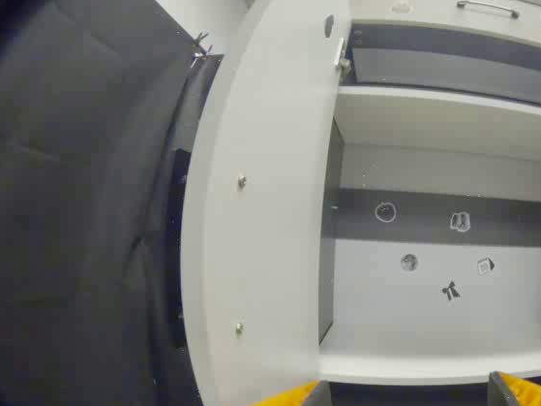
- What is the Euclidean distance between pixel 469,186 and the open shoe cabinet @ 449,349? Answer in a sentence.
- A string stretched from pixel 469,186 to the open shoe cabinet @ 449,349 would measure 383 mm.
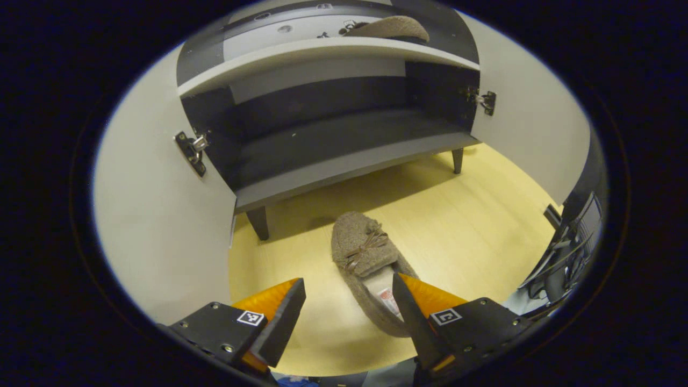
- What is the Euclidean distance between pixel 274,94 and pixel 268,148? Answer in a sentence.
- A string stretched from pixel 274,94 to pixel 268,148 would measure 161 mm.
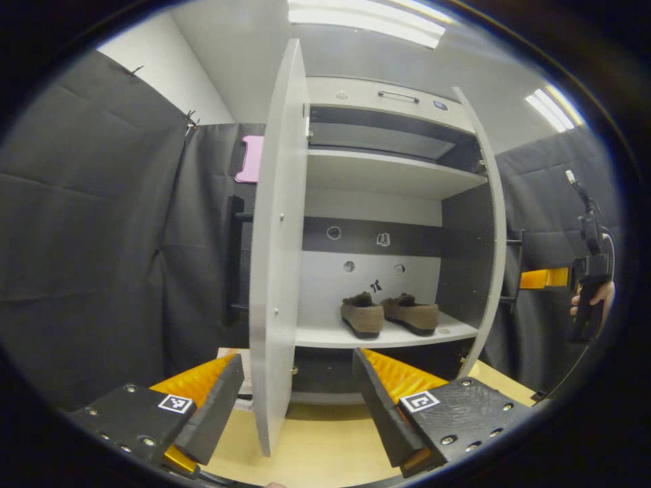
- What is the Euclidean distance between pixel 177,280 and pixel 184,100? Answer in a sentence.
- A string stretched from pixel 177,280 to pixel 184,100 would measure 1763 mm.
